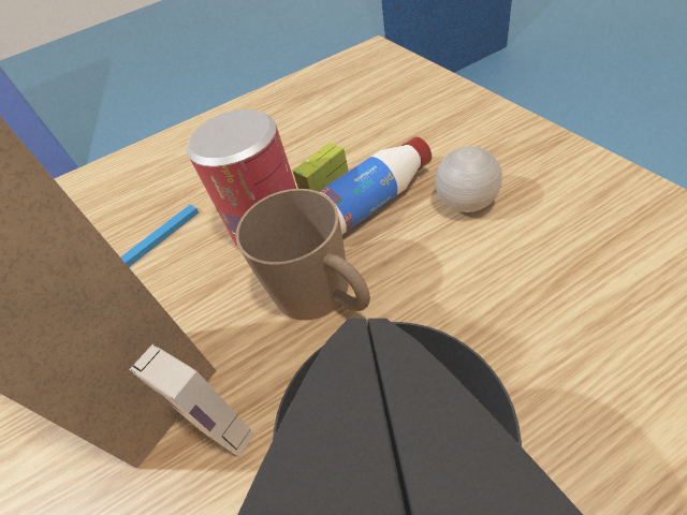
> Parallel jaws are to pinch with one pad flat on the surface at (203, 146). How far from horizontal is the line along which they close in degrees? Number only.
90
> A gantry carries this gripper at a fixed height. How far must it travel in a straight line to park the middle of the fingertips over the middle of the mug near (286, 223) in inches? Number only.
6.7
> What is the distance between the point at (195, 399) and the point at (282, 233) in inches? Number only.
6.5
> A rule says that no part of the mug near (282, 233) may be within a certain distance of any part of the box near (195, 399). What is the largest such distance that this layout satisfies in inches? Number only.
3.2
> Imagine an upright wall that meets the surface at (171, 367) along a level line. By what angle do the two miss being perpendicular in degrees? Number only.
0
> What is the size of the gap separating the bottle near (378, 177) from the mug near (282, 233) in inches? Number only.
0.4
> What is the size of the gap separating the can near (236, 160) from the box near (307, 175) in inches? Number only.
0.4
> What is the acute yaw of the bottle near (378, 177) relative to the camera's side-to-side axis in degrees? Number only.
40
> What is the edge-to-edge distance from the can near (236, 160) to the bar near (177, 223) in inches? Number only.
2.1
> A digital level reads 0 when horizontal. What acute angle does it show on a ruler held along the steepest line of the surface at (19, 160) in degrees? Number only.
90
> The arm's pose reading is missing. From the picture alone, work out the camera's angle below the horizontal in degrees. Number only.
48
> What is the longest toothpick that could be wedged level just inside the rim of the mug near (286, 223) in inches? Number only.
2.8
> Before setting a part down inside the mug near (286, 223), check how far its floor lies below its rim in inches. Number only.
3.0
